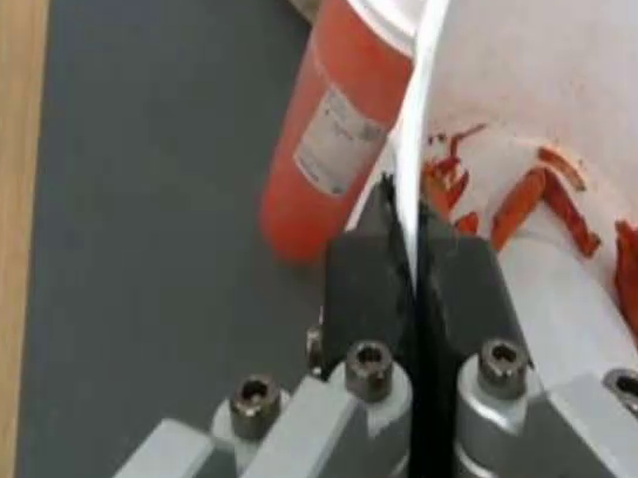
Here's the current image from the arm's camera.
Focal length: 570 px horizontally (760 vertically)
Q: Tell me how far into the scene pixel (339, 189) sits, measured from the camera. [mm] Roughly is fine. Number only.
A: 360
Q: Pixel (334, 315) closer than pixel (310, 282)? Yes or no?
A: Yes
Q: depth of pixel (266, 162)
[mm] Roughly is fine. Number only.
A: 456
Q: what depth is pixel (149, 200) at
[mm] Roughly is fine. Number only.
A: 404
